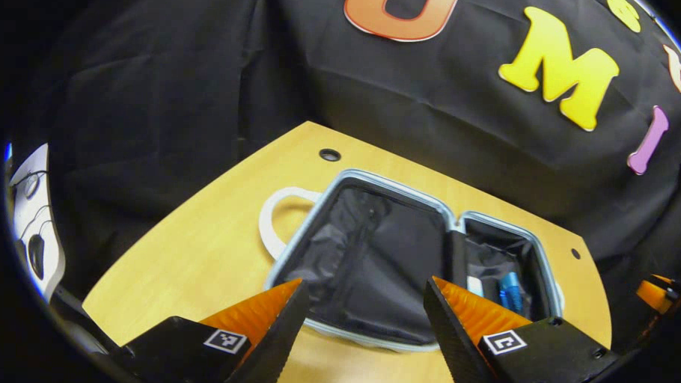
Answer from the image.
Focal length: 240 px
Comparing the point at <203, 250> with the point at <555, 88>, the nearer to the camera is the point at <203, 250>.
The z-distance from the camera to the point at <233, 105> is 0.629m.
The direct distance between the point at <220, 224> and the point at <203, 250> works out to 0.056m.
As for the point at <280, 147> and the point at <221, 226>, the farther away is the point at <280, 147>.
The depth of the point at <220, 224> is 0.328m.
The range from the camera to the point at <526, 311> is 0.269m.
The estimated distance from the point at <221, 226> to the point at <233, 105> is 0.480m.
